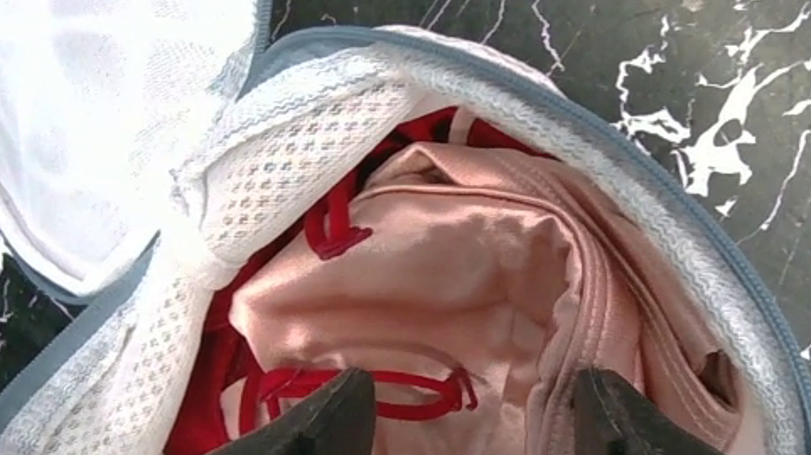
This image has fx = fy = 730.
1. How far do the fingertips need to slide left or right to match up with the laundry bag at (x=314, y=203)?
3.7 centimeters to the left.
2. how far away is the laundry bag at (x=314, y=203) from the camera in this shot
16.9 centimeters.
